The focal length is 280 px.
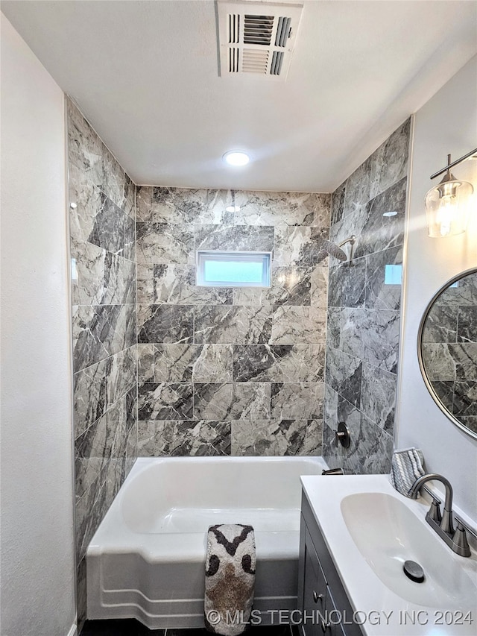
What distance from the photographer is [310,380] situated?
2.32 m

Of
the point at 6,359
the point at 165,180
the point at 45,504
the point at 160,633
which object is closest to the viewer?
the point at 6,359

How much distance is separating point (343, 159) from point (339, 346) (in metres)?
1.25

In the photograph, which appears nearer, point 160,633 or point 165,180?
point 160,633

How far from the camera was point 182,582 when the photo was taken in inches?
57.9

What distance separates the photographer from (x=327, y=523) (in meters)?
1.05

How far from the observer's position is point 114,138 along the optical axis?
5.07ft

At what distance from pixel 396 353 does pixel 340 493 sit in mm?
699

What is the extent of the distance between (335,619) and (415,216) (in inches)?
62.1

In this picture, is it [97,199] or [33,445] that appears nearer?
[33,445]

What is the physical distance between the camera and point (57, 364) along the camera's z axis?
119 cm

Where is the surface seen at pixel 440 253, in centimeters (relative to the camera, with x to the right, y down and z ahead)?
(81, -26, 112)

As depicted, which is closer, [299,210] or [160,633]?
[160,633]

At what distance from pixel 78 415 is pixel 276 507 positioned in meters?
1.76

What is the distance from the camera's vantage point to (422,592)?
3.03 ft

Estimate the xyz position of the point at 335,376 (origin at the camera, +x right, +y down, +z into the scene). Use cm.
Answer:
(74, 45, 212)

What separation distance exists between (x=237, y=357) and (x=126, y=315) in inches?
36.0

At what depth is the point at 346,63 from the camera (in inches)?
40.7

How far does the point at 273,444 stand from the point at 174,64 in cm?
246

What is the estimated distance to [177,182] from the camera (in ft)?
6.91

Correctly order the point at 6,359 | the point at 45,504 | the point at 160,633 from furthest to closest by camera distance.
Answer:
the point at 160,633 > the point at 45,504 > the point at 6,359

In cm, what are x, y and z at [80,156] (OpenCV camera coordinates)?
(-77, -79, 136)

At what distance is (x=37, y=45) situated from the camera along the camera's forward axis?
3.25ft
